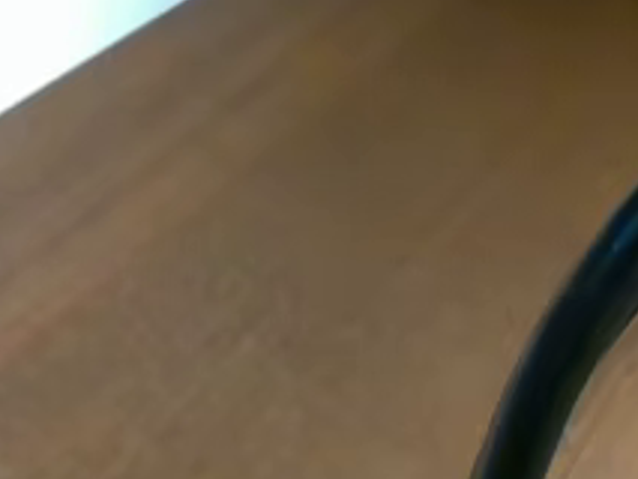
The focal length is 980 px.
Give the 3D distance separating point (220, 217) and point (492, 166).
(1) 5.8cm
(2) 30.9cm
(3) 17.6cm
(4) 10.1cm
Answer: (3) 17.6cm
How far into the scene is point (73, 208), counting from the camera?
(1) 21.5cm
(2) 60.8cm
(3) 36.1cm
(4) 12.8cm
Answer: (2) 60.8cm
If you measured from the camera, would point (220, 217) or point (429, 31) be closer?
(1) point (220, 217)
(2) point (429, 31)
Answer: (1) point (220, 217)
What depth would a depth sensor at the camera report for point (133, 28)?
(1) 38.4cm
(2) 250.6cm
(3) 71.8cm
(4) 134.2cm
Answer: (3) 71.8cm
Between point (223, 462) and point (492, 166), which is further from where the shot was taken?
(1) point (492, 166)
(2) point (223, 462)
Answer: (1) point (492, 166)
